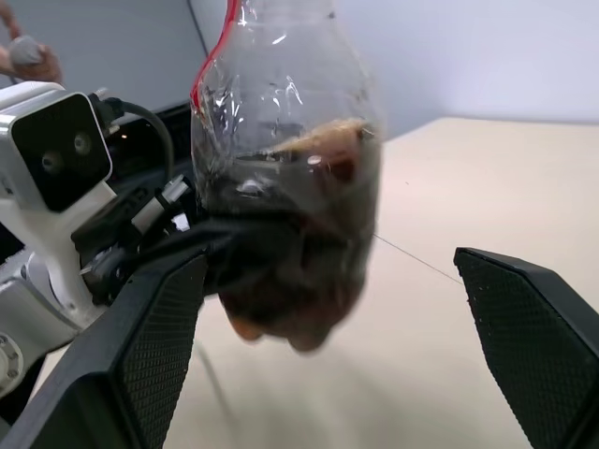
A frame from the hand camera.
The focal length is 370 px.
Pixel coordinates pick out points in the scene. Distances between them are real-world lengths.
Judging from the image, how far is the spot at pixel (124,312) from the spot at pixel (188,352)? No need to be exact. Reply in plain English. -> distance from the spot at pixel (124,312) to the spot at pixel (188,352) is roughly 24 mm
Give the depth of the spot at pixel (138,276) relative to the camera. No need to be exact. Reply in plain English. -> The spot at pixel (138,276) is at a depth of 77 mm.
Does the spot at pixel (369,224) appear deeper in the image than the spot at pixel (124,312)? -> yes
